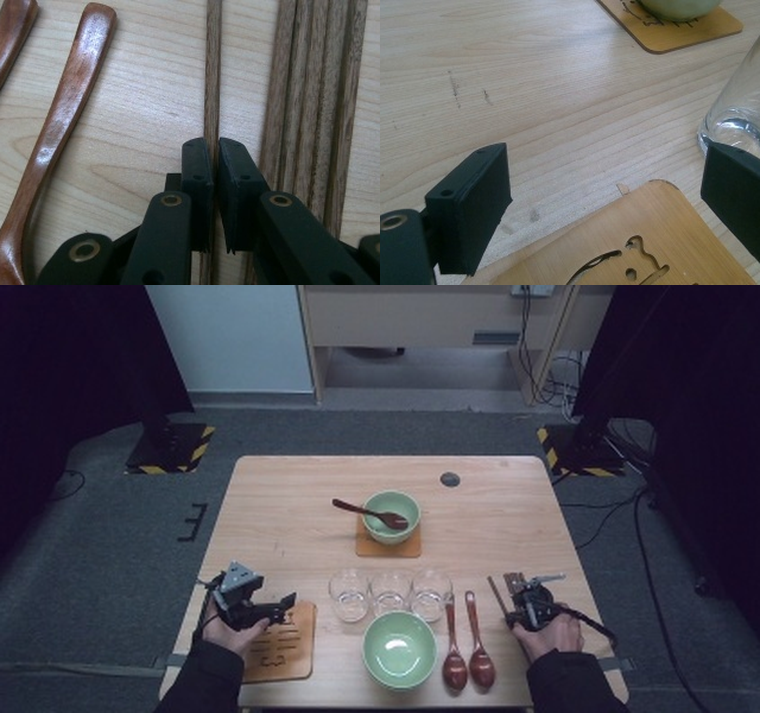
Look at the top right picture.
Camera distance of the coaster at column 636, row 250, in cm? 13.8 cm
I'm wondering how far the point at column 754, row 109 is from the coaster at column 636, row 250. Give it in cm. 11.1 cm
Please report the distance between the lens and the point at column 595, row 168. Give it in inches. 6.8 in
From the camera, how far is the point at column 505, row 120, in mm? 189 mm
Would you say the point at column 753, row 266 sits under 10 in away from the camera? Yes
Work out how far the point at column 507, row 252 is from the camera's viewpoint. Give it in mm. 140 mm
